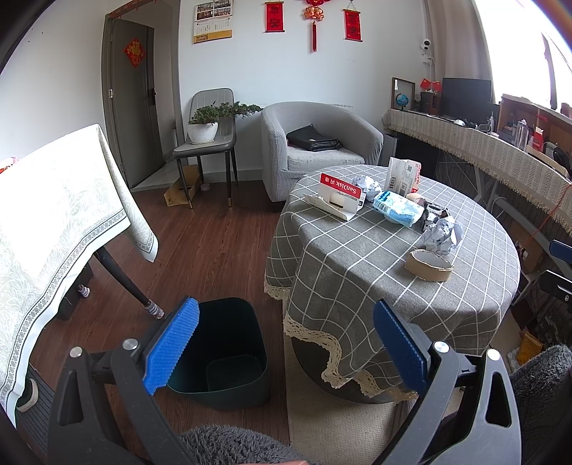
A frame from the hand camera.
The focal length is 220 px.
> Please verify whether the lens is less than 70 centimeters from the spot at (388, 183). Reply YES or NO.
YES
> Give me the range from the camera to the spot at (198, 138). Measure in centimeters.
About 130.8 centimeters.
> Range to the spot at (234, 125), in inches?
About 57.6 inches from the camera.
